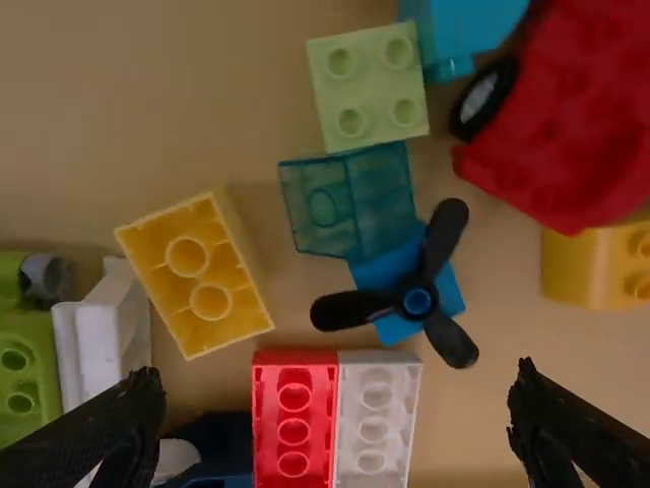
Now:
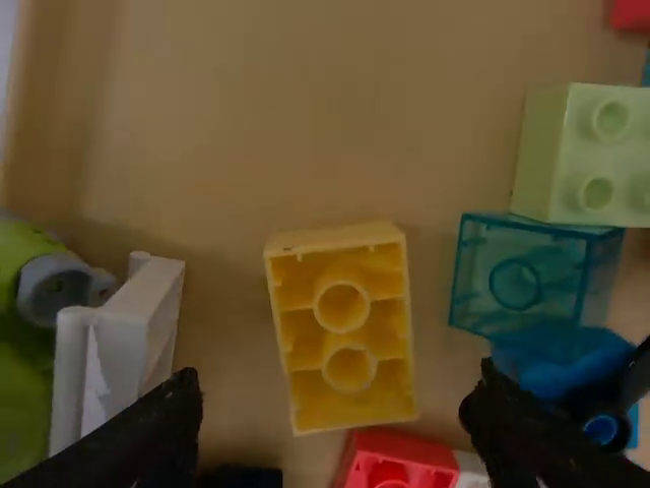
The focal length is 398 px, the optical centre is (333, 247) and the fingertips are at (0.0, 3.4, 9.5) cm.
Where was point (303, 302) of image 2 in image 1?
[165, 262]
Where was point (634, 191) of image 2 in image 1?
[384, 112]
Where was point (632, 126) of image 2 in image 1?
[360, 63]
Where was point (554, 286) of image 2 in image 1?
[341, 202]
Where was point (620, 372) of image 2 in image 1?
[422, 251]
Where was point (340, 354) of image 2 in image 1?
[201, 292]
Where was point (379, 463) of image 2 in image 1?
[280, 372]
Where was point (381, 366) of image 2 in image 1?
[236, 295]
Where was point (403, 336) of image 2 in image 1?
[240, 267]
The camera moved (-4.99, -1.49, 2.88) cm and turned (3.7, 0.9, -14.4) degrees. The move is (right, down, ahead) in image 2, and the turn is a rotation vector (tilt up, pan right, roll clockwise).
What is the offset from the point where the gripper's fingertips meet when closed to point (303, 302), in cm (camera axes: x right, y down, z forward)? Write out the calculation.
Match in image 1: (165, 262)
Lens distortion: small
With the camera's turn undone = (165, 262) rotated by (-3.7, -0.9, 14.4) degrees = (156, 244)
Disparity in x = 156 − 303 = -147 px
Pixels from centre = 156 − 333 = -177 px
Depth = (focal length × move right − pixels from centre × move ahead) / disparity = (398 × (-4.99) − (-177) × 2.88) / (-147) = (-1986.02 − (-509.76)) / (-147) = -1476.26 / (-147) = 10.0 cm
Right of the camera = (x − centre x) × depth / focal length = (303 − 333) × 10.0 / 398 = -0.8 cm
Down from the camera = (y − centre y) × depth / focal length = (302 − 247) × 10.0 / 398 = 1.4 cm
From the fingertips = (right, down, depth) − fingertips = (-0.8, 1.4, 10.0) − (0.0, 3.4, 9.5) = (-0.8, -2.0, 0.5) cm
Would closing now pinch that exact spot? maybe
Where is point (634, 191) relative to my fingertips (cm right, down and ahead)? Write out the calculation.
Match in image 1: (384, 112)
Lens distortion: small
With the camera's turn undone = (384, 112) rotated by (-3.7, -0.9, 14.4) degrees = (405, 156)
Disparity in x = 405 − 634 = -229 px
Pixels from centre = 405 − 333 = 72 px
Depth = (focal length × move right − pixels from centre × move ahead) / disparity = (398 × (-4.99) − 72 × 2.88) / (-229) = (-1986.02 − 207.36) / (-229) = -2193.38 / (-229) = 9.6 cm
Right of the camera = (x − centre x) × depth / focal length = (634 − 333) × 9.6 / 398 = 7.3 cm
Down from the camera = (y − centre y) × depth / focal length = (191 − 247) × 9.6 / 398 = -1.4 cm
From the fingertips = (right, down, depth) − fingertips = (7.3, -1.4, 9.6) − (0.0, 3.4, 9.5) = (7.3, -4.8, 0.1) cm
Would closing now pinch that exact spot? no
